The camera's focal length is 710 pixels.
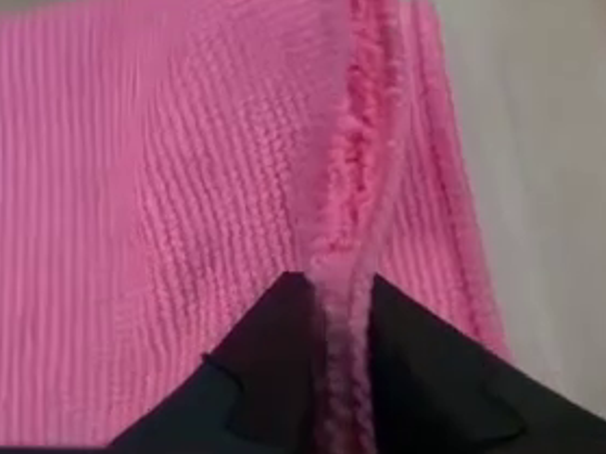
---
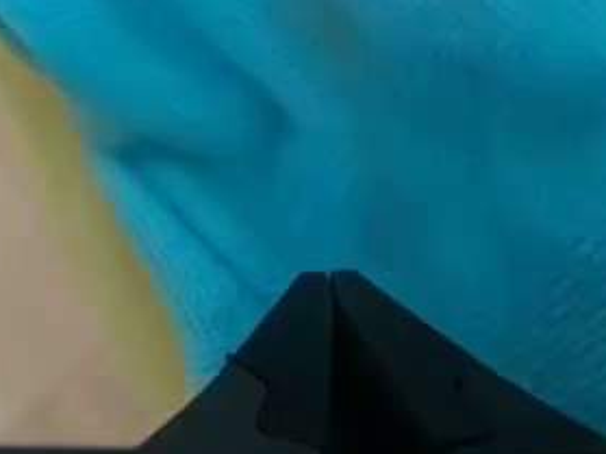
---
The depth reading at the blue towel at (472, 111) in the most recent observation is 6in.
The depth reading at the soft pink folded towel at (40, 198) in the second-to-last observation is 5in.
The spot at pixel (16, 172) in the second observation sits 7in from the camera.
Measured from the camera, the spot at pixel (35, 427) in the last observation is 7in away.
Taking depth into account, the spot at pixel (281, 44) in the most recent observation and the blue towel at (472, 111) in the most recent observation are 2in apart.
